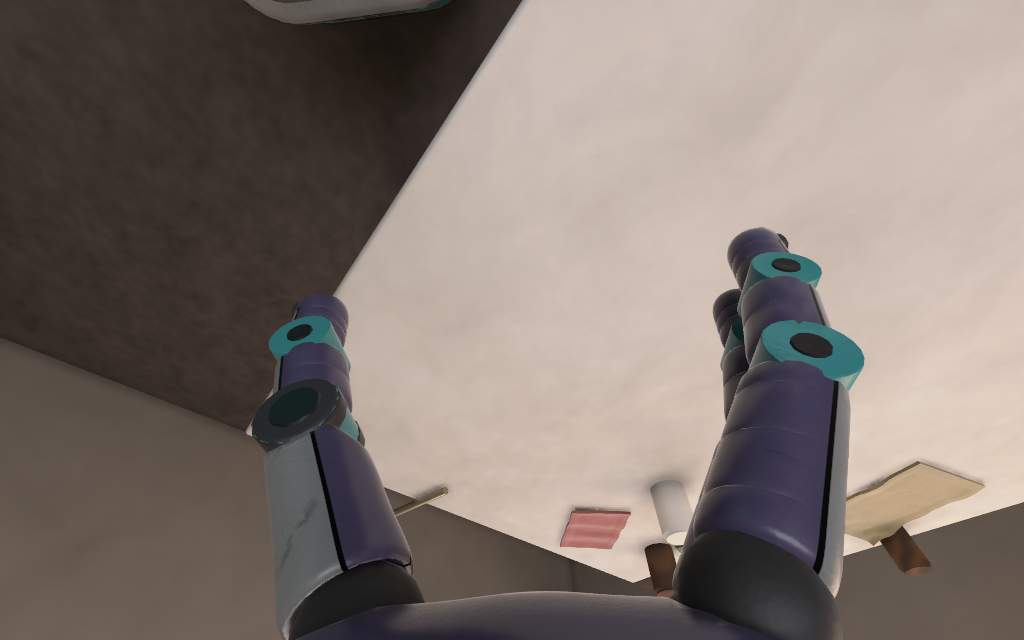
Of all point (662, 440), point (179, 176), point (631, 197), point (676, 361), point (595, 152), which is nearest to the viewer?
point (595, 152)

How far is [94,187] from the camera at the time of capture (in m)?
1.10

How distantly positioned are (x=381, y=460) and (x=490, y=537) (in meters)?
2.00

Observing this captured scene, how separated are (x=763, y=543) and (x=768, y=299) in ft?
0.17

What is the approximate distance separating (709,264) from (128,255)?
5.438 feet

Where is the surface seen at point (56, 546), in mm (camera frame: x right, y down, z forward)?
(-1454, 723, 1246)

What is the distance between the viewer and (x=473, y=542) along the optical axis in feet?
7.21

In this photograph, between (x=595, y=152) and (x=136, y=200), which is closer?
(x=595, y=152)

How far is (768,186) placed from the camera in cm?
32.9

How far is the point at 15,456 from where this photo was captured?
51.47 inches

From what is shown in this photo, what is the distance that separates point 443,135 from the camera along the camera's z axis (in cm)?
30.9

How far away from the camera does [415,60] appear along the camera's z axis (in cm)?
90.7

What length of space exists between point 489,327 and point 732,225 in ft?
0.83

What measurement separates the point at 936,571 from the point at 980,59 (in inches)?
73.45

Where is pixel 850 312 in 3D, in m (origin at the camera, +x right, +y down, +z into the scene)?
(0.353, -0.008, 0.408)

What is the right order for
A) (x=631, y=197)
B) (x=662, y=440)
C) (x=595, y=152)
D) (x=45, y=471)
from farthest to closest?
(x=45, y=471) → (x=662, y=440) → (x=631, y=197) → (x=595, y=152)

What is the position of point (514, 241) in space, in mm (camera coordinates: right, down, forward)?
(2, -73, 364)

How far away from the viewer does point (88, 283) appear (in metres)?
1.31

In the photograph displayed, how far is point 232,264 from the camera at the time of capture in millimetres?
1252

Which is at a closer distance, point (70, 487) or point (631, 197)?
point (631, 197)

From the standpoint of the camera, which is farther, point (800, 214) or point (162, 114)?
point (162, 114)

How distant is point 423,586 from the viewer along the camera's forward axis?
188.3 centimetres

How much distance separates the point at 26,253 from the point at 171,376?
579 mm
